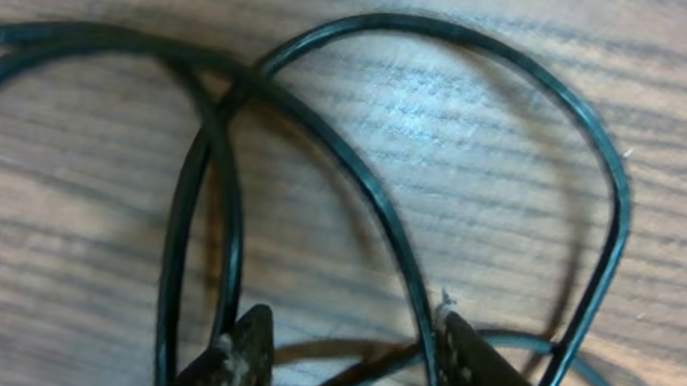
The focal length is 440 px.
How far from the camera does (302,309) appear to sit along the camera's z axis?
11.8 cm

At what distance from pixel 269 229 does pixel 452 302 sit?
0.181 ft

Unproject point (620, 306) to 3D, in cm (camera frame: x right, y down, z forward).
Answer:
(8.4, 3.5, 12.9)

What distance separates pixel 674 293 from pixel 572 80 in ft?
0.24

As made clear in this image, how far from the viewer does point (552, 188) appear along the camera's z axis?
0.396 ft

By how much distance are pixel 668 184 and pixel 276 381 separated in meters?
0.13

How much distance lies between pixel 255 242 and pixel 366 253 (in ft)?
0.10

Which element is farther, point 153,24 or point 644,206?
point 644,206

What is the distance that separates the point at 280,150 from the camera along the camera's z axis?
11.1 centimetres

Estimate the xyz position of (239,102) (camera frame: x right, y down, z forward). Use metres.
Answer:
(-0.026, -0.023, 0.108)

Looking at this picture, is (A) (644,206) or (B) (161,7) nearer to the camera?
(B) (161,7)

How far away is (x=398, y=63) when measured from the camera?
11.1 cm

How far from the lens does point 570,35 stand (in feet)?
0.38

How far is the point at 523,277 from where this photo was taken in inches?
4.87

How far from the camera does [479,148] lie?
117 mm

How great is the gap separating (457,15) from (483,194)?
48mm

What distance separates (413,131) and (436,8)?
0.106 ft

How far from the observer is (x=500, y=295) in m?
0.12

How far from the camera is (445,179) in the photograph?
117 mm

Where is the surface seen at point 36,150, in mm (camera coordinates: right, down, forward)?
(-73, -10, 106)
